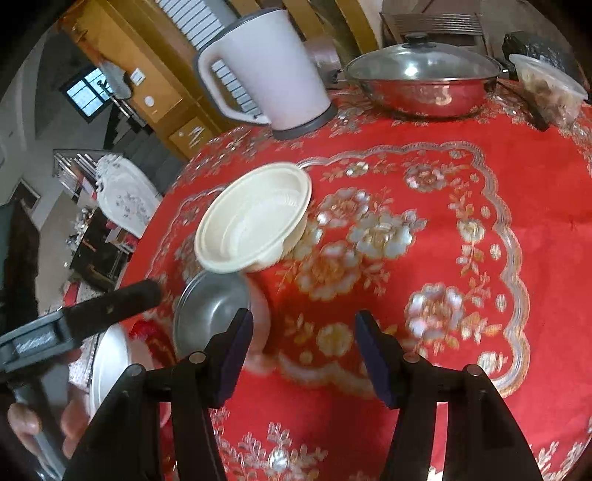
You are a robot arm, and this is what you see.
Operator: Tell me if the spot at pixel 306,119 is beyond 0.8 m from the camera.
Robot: no
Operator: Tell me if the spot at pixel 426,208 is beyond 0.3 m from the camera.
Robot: no
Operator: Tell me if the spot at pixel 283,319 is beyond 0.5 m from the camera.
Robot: no
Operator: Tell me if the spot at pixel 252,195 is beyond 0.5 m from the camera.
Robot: no
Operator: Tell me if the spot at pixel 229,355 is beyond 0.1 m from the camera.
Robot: no
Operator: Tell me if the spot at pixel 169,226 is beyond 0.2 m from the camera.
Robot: yes
